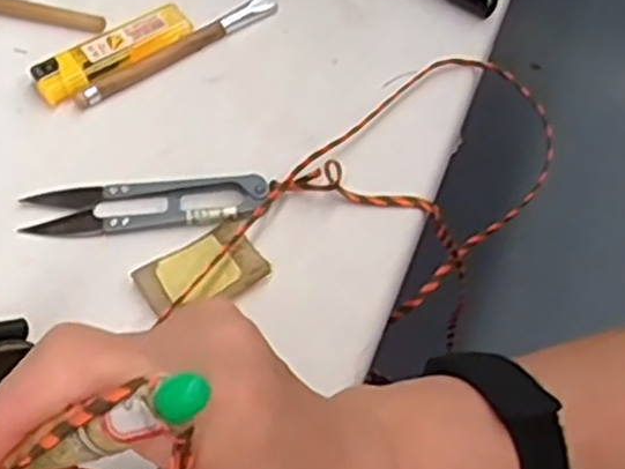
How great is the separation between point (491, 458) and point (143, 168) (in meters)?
0.187

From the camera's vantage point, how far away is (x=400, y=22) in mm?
417

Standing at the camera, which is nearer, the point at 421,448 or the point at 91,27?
the point at 421,448

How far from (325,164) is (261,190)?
0.096 feet

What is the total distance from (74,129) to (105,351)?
204 mm

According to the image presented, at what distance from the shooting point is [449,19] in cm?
42.0

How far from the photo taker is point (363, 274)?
1.124 ft

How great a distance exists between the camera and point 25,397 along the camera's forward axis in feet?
0.625

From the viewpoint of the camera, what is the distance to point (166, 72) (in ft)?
1.282

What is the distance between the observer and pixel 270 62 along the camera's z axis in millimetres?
400

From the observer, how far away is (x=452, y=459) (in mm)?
263

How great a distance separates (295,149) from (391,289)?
0.077m

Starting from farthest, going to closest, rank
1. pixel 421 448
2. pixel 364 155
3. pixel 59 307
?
pixel 364 155
pixel 59 307
pixel 421 448

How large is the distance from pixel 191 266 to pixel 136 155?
0.207ft

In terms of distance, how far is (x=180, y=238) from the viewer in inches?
13.51

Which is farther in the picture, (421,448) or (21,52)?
(21,52)

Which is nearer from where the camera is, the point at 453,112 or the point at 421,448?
the point at 421,448

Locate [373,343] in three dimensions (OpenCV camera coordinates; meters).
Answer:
(0.024, 0.042, 0.330)

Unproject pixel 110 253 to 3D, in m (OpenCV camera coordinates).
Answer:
(-0.083, 0.008, 0.340)

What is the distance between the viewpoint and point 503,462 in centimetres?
26.8

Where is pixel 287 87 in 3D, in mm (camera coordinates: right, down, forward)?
(-12, -70, 393)

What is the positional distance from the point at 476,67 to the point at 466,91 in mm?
13

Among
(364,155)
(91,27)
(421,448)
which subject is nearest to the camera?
(421,448)
